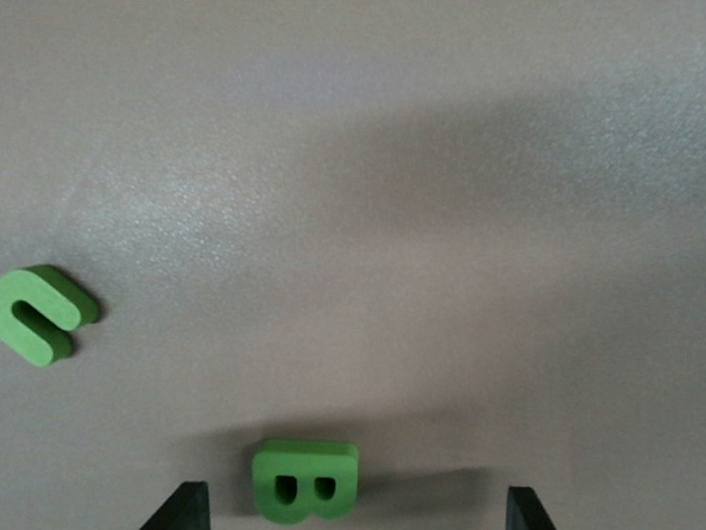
The width across the green B-shaped letter works out to 3.1 cm.
From the viewpoint of this photo, the green B-shaped letter is 14.7 cm away.
